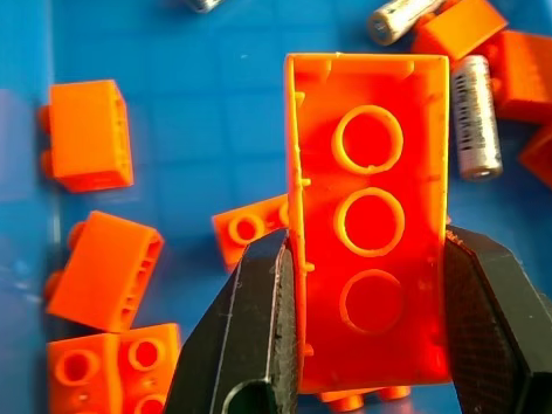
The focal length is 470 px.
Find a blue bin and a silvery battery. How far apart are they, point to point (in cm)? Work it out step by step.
Blue bin: at (60, 9), depth: about 16.1 cm
Silvery battery: at (478, 144), depth: about 15.7 cm
Offset in the image plane: about 15.3 cm
Depth offset = 16.1 - 15.7 = 0.4 cm
Distance = sqrt(offset in the image plane^2 + depth offset^2) = sqrt(15.3^2 + 0.4^2) = 15.3 cm
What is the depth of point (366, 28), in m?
0.182
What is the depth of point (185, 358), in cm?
6.4
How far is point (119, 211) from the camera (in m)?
0.144
